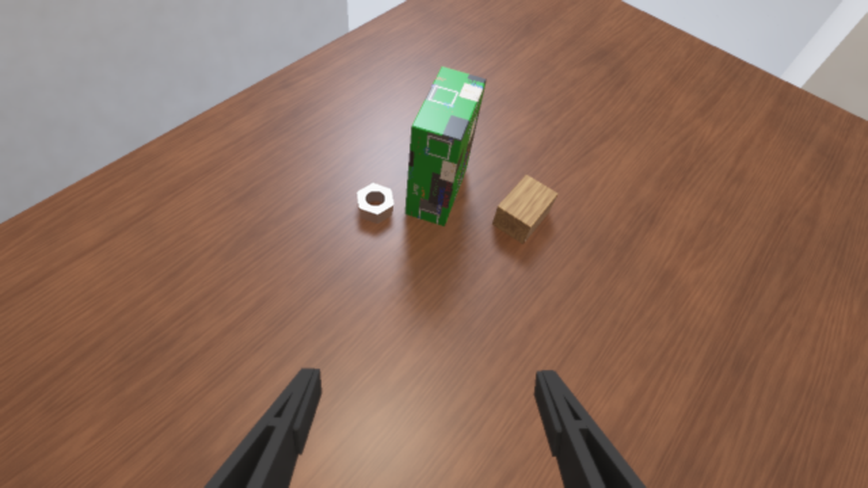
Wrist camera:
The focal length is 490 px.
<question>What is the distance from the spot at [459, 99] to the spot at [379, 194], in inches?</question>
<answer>4.0</answer>
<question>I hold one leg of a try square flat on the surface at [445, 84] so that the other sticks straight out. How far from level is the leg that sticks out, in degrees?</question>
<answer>90</answer>
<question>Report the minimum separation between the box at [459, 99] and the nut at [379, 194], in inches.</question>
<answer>0.4</answer>
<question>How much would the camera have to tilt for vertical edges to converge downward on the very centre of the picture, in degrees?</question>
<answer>34</answer>
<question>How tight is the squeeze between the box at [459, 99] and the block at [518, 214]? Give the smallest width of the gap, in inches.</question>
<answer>1.4</answer>
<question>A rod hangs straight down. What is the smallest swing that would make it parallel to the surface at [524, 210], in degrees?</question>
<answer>90</answer>
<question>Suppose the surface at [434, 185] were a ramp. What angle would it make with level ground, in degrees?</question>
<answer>90</answer>
